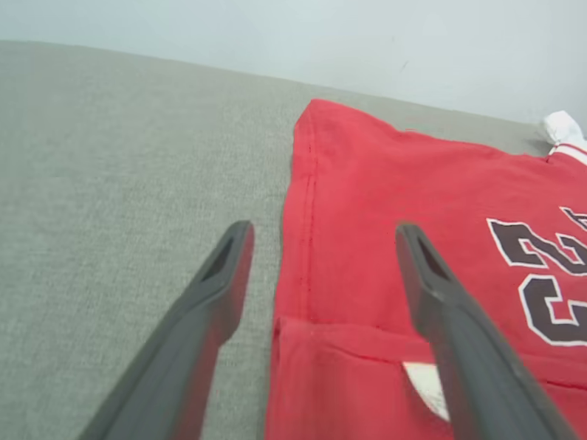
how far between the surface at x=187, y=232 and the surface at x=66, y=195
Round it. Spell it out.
Eight centimetres.

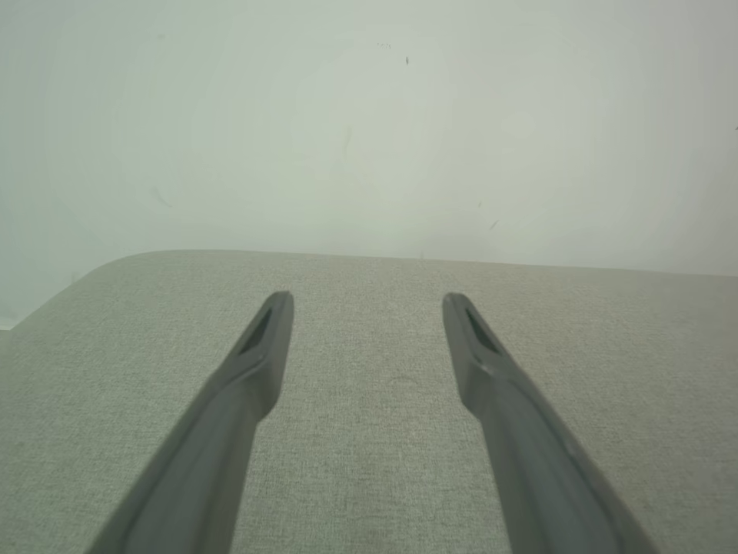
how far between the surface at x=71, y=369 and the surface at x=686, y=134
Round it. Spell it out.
Ninety-one centimetres.

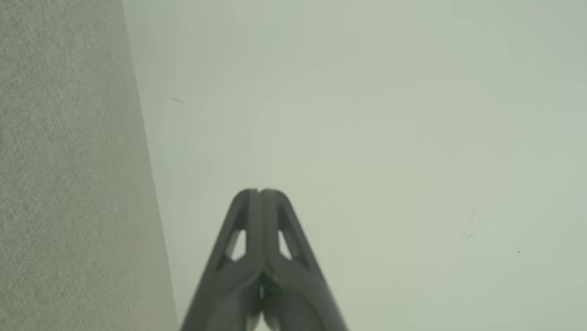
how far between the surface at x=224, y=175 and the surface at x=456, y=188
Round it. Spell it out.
Thirty-seven centimetres.

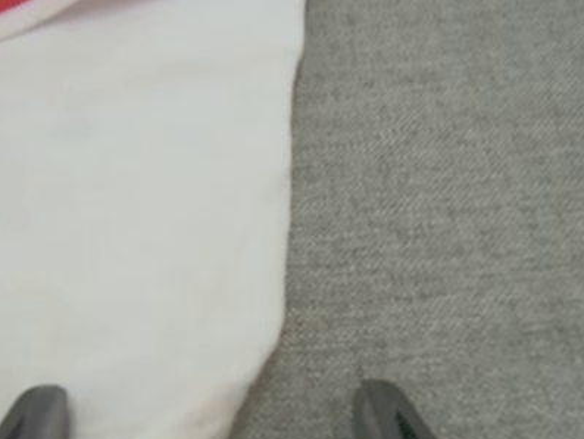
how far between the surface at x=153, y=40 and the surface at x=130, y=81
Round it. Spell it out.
One centimetre.

